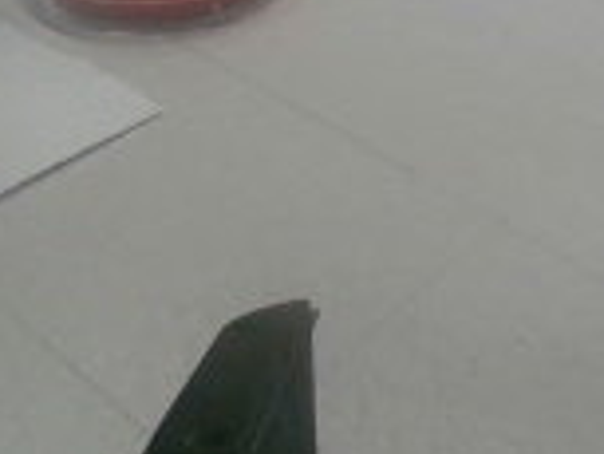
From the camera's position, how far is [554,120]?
0.740 ft

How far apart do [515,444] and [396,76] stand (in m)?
0.124

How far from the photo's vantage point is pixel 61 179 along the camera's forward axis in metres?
0.217

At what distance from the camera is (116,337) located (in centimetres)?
17.8

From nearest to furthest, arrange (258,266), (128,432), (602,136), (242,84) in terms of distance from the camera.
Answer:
1. (128,432)
2. (258,266)
3. (602,136)
4. (242,84)

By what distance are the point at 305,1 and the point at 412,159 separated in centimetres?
8.4

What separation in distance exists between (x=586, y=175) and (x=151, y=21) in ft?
0.444

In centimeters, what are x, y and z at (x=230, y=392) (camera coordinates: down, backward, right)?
(1.6, -8.3, -0.7)

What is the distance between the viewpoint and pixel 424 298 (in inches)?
7.11

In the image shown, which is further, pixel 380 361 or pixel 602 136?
pixel 602 136

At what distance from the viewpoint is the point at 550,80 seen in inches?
9.42

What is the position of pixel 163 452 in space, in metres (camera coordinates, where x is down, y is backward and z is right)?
(0.019, -0.072, -0.011)

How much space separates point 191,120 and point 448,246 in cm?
7.9

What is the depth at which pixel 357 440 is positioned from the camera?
15.5cm

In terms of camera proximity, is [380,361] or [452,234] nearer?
[380,361]

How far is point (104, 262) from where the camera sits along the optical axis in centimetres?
19.5

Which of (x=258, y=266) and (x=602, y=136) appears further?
(x=602, y=136)

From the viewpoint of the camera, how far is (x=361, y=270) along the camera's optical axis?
0.188m

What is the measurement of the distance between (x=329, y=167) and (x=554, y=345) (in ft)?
0.244

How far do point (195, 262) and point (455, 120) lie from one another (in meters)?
0.081

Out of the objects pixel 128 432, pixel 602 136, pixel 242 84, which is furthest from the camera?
pixel 242 84

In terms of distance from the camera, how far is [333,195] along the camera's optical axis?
20.7cm

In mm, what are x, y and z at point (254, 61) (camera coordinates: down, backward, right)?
(-46, -252, -12)
